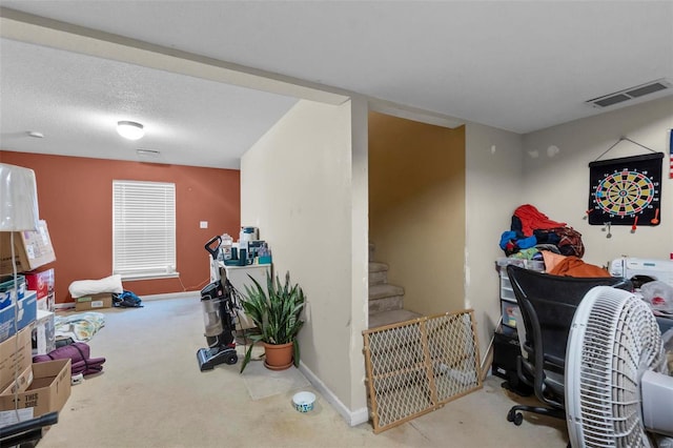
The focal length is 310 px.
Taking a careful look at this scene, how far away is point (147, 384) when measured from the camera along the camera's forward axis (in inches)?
98.2

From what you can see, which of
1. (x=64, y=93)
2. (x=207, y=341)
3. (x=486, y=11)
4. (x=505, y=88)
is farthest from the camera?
(x=207, y=341)

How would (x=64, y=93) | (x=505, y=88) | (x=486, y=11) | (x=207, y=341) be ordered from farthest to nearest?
(x=207, y=341) → (x=64, y=93) → (x=505, y=88) → (x=486, y=11)

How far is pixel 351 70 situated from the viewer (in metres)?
1.74

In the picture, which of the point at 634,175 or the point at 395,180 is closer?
the point at 634,175

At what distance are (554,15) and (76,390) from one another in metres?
3.78

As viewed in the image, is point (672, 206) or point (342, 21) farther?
point (672, 206)

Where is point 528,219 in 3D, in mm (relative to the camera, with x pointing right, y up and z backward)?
(1722, 42, -2770)

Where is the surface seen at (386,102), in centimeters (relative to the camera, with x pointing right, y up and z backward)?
(35, 86, -218)

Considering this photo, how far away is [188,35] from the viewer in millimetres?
1408

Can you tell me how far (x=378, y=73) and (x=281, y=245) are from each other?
1950mm

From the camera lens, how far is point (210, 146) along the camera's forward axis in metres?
4.13

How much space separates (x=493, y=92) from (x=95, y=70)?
2667 mm

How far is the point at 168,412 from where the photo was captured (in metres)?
2.12

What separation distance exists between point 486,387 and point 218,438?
2.01 m

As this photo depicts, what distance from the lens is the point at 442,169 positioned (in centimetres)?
275

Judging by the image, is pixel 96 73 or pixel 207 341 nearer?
pixel 96 73

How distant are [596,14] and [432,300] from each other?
7.24 feet

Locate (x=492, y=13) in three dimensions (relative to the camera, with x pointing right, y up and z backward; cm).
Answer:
(63, 86, -125)

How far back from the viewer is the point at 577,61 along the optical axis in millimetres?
1638

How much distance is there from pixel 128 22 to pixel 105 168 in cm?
451

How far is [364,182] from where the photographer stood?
207 cm

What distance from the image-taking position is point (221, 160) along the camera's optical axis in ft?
16.4
